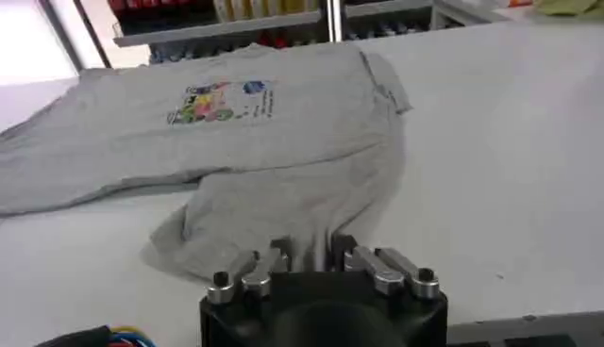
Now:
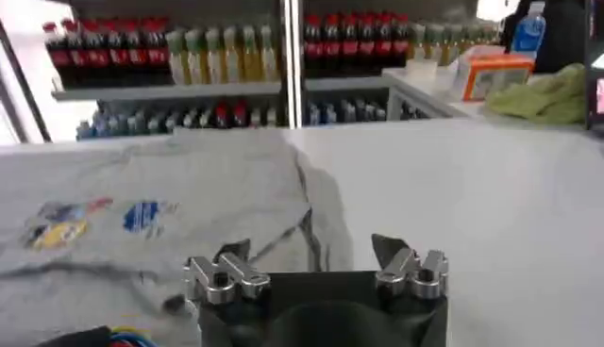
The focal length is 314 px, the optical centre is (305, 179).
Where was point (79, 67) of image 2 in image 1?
[133, 10]
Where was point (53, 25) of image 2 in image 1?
out of view
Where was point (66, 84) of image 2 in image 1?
[124, 29]
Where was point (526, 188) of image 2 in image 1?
[558, 73]
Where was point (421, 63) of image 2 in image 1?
out of view
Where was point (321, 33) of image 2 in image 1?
out of view
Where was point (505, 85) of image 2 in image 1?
out of view
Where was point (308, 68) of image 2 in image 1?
out of view
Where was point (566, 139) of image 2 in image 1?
out of view
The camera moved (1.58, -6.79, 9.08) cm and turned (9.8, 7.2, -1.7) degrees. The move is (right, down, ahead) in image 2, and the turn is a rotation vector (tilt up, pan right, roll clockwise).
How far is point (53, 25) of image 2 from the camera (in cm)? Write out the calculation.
Match in image 1: out of view, so can't triangulate
Depth by eye ~ 115.5 cm
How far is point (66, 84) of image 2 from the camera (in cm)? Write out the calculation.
Match in image 1: (124, 29)
Lens distortion: small
Corrected for the turn = (124, 29) rotated by (-9.8, -7.2, 1.7) degrees = (86, 76)
Disparity in x = 86 - 66 = 20 px
Pixels from centre = 86 - 305 = -219 px
Depth = (focal length * move right - pixels from centre * move ahead) / disparity = (314 * 1.58 - (-219) * 9.08) / 20 = (496.12 - (-1988.52)) / 20 = 2484.64 / 20 = 124.2 cm
